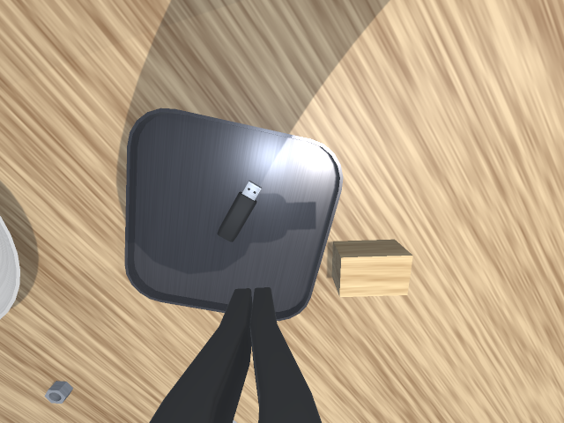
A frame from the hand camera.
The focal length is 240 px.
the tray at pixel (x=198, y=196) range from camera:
199 mm
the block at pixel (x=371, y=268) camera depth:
188 mm
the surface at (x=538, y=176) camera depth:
198 mm
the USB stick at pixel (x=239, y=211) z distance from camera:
195 mm
